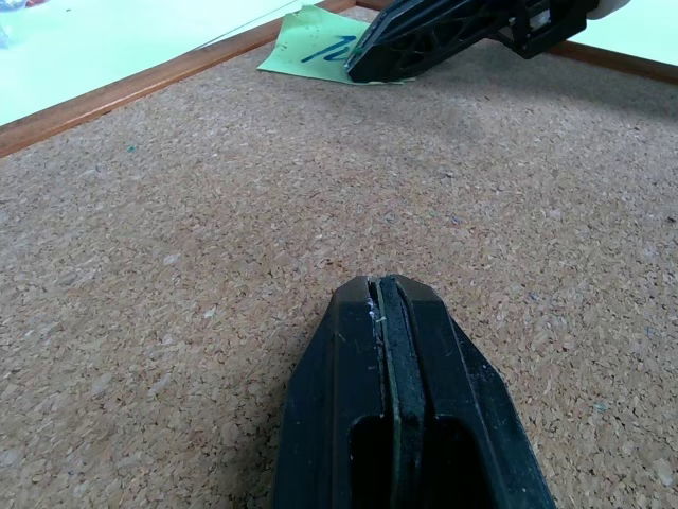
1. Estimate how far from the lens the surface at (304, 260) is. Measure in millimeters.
122 mm
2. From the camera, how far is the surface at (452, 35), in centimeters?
18.9 cm
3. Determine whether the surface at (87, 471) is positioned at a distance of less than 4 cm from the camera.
nope
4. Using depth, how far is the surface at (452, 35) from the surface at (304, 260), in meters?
0.138 m
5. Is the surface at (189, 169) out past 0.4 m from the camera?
nope
